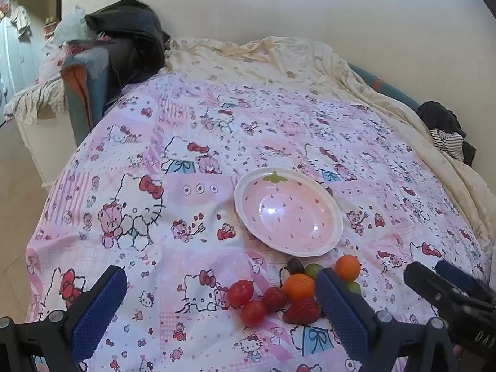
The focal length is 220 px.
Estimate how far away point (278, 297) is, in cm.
24.8
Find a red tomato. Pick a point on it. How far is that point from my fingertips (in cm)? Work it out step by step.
Where the fingertips would meet: pixel (219, 263), depth ≈ 13.1 cm
Red tomato: pixel (241, 291), depth ≈ 24.3 cm
Ahead = object depth - fingertip depth = 24.3 - 13.1 = 11.2 cm
Right of the fingertips ≈ 2.5 cm
Down from the fingertips ≈ 6.5 cm
Distance = √(ahead² + right² + down²) = √(11.2² + 2.5² + 6.5²) = 13.2 cm
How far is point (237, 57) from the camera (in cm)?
118.4
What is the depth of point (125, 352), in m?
0.18
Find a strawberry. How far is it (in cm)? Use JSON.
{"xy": [305, 311], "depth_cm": 22.1}
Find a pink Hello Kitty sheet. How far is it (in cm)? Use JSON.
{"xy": [141, 199], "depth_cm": 32.3}
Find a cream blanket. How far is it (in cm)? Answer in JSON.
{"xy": [289, 62], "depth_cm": 116.9}
